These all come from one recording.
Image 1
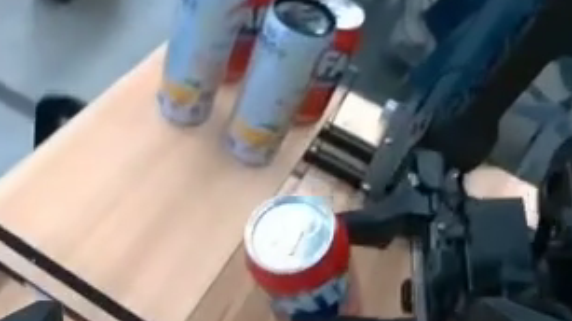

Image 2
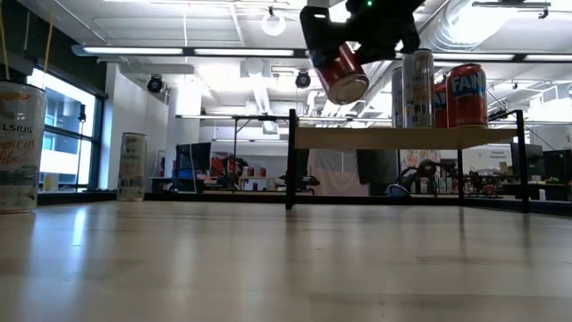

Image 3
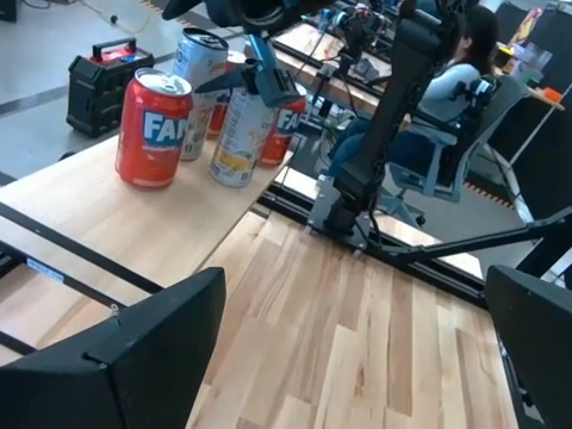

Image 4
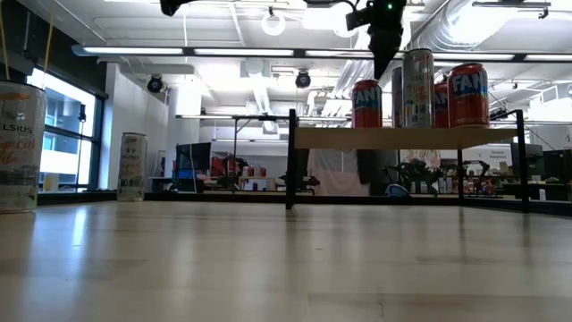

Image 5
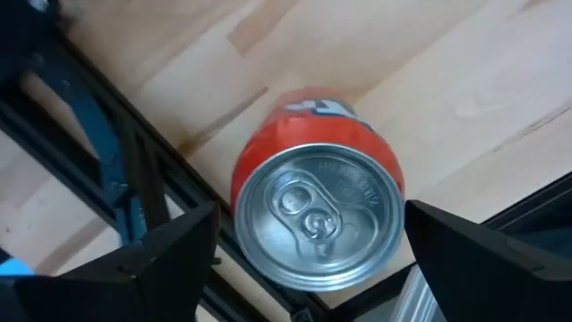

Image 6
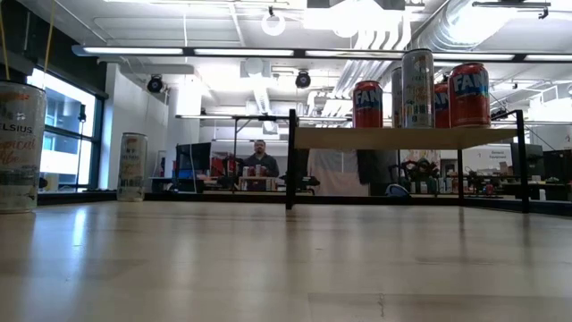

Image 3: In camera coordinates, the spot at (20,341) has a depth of 43.0 cm.
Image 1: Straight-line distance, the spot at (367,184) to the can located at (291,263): 48.6 cm.
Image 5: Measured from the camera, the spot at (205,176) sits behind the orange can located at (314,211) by 13.6 cm.
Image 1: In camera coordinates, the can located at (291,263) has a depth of 34.5 cm.
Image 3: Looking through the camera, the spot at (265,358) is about 51.0 cm away.
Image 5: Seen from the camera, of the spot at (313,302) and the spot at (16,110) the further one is the spot at (313,302).
